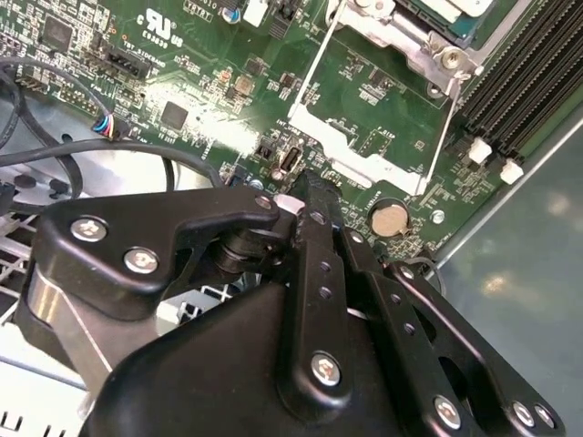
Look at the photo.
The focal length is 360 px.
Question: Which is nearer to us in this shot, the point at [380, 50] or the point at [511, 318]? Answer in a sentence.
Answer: It looks like the point at [380, 50] is nearer.

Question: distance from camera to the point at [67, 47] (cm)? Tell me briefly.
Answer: Roughly 15.9 centimetres from the viewpoint.

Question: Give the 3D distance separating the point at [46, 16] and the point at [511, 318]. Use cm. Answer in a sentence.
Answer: I get 29.0 centimetres.

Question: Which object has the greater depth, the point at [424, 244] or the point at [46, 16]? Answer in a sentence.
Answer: It would be the point at [424, 244].

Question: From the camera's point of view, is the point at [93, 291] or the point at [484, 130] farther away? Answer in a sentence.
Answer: The point at [484, 130] is more distant.

